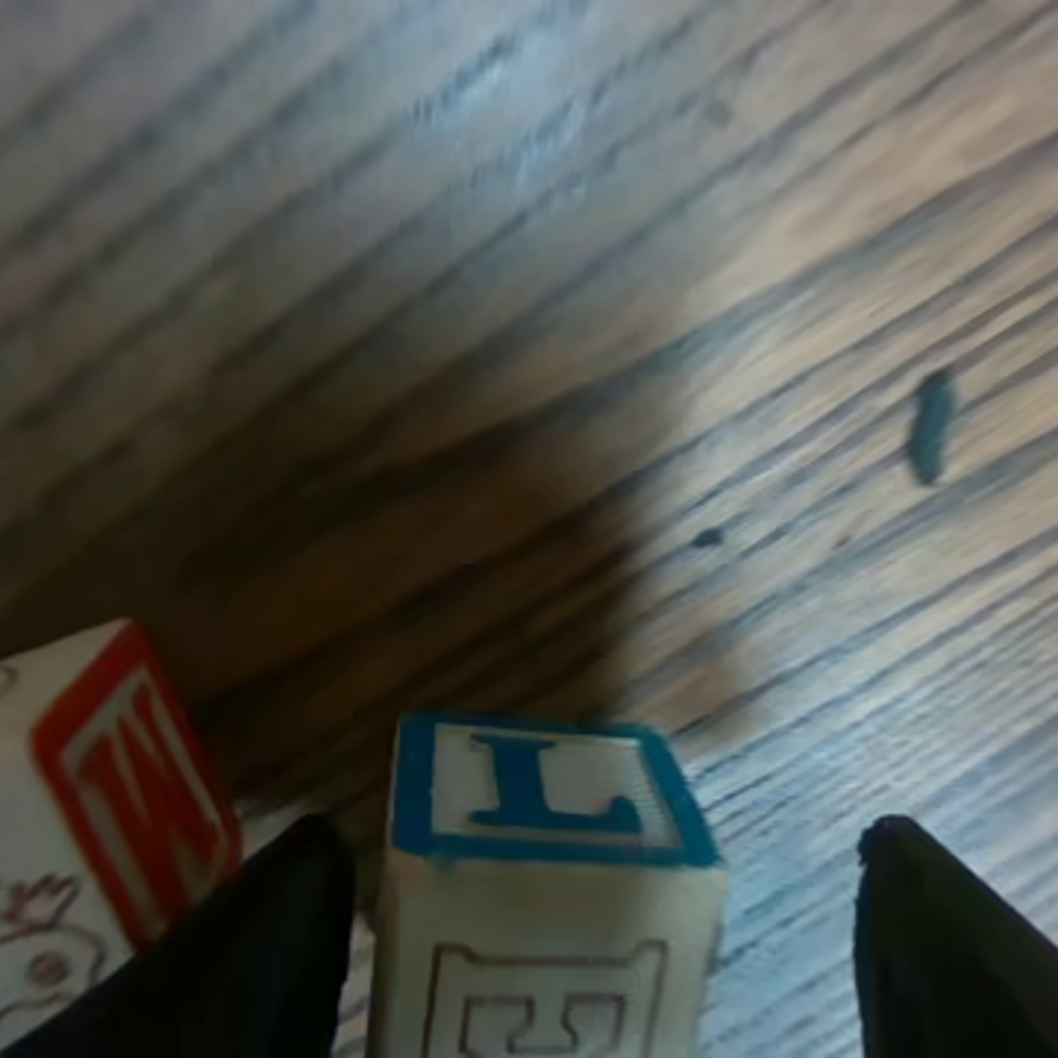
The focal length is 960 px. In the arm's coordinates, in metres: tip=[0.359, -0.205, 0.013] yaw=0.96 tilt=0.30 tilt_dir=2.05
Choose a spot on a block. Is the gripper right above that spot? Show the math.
Block: pixel (551, 894)
Where the gripper would land: (581, 868)
Error right in the image ≈ -0.004 m
Error up in the image ≈ 0.006 m, after correcting for the viewing angle (in raw pixels, the point is below the landing spot)
Image right, in the arm's axes = (cos(yaw), sin(yaw)) = (cos(0.96), sin(0.96)) = (0.574, 0.819)
Image up, in the arm's axes = (-sin(yaw), cos(yaw)) = (-0.819, 0.574)
Move = error right · image right + error up · image up = -0.004 · (0.574, 0.819) + 0.006 · (-0.819, 0.574) = (-0.007, 0.000) m
Goal = tip + move = (0.359, -0.205) + (-0.007, 0.000) = (0.352, -0.205) m
Distance to move = √((-0.007)² + 0.000²) = 0.007 m
Lined up (within 0.02 m)? 0.007 < 0.02, so yes
